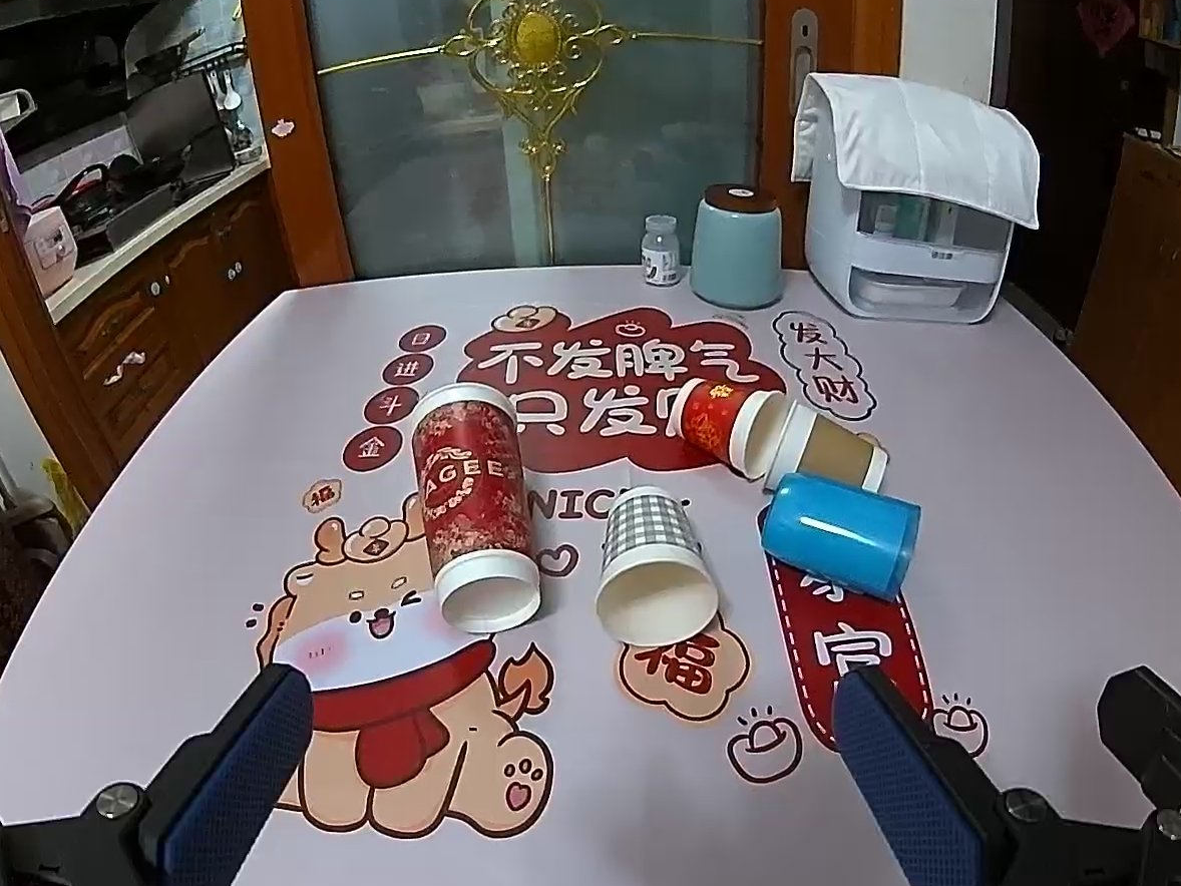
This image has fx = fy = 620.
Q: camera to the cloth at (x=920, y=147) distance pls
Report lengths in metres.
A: 0.509 metres
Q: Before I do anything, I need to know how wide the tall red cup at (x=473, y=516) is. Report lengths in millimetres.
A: 70 millimetres
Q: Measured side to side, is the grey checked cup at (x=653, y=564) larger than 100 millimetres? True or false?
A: False
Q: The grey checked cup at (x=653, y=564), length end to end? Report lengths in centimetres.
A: 9.8 centimetres
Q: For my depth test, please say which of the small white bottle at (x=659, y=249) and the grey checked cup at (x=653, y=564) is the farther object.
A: The small white bottle
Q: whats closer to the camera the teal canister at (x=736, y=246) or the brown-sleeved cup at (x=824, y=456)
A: The brown-sleeved cup
